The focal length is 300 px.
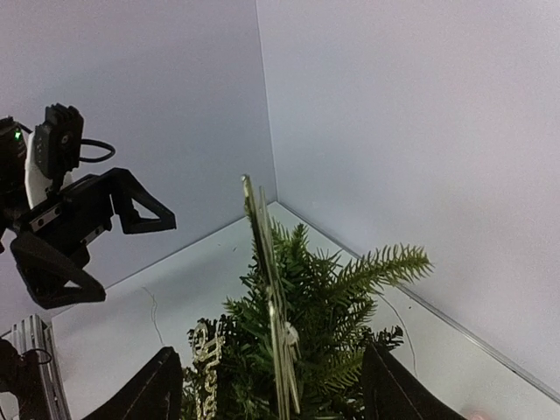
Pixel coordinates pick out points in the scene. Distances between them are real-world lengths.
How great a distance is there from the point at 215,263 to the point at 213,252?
0.133ft

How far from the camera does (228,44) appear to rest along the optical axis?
0.579 m

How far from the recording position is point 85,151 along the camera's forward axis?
500mm

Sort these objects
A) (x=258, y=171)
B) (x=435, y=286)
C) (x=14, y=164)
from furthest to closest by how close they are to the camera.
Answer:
(x=258, y=171) → (x=435, y=286) → (x=14, y=164)

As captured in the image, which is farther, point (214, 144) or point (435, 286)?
point (214, 144)

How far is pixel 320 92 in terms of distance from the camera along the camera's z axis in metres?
0.560

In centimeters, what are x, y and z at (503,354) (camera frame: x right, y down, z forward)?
(44.9, 28.2, 42.2)

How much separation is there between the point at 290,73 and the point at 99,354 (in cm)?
72.1

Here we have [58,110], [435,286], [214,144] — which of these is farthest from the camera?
[214,144]

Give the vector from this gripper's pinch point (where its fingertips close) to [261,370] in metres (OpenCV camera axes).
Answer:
(-0.006, 0.037, 0.058)

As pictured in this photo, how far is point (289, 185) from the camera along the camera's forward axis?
808 mm

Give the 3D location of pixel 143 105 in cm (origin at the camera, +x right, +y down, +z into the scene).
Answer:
(-25.9, -20.8, 53.2)

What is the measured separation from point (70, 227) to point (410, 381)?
0.273 meters

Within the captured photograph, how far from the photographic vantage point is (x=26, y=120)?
1.309ft

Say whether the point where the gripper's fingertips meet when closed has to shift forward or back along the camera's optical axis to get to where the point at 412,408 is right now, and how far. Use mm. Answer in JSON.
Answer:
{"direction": "back", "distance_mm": 36}

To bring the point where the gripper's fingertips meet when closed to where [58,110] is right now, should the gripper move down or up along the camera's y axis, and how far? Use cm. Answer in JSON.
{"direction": "up", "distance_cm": 12.5}

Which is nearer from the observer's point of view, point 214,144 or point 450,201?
point 450,201

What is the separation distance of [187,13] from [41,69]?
29.9cm

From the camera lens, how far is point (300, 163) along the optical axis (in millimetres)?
723

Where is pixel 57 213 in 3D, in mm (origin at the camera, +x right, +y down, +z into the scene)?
(-189, 3, 216)

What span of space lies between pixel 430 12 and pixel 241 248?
632mm

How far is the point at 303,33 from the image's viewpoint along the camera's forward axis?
51.8cm

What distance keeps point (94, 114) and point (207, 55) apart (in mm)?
259

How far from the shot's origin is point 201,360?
18.3 centimetres

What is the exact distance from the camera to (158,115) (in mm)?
564

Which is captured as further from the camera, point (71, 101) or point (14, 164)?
point (71, 101)

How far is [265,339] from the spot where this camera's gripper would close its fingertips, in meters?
0.074
